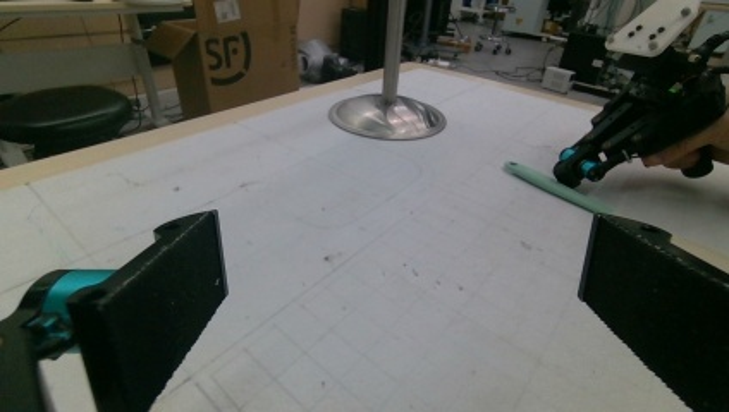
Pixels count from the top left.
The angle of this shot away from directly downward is 56°.
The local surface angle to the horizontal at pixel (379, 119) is 8°.
